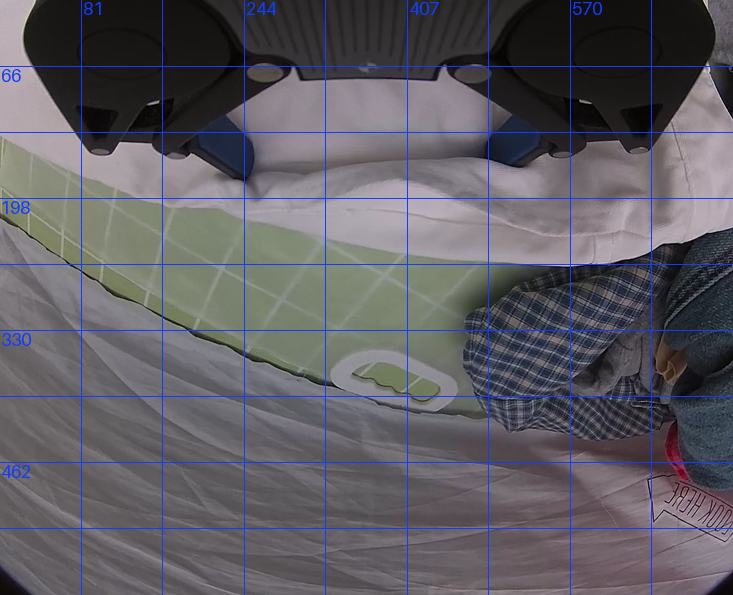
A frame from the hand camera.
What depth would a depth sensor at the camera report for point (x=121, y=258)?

It's 0.177 m away.

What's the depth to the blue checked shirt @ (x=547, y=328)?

Estimated at 0.160 m.

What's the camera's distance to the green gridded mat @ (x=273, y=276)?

0.185 m from the camera.

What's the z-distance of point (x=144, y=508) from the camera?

Depth: 0.156 m.

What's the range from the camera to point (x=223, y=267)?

Maybe 0.181 m.

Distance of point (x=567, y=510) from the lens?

The camera is 0.234 m from point (x=567, y=510).

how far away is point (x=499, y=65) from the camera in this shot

0.053 m or so.

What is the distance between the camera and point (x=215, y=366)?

It's about 0.225 m away.

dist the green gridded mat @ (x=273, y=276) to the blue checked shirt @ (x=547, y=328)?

I get 0.144 m.

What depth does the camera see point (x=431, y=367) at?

0.232 m.

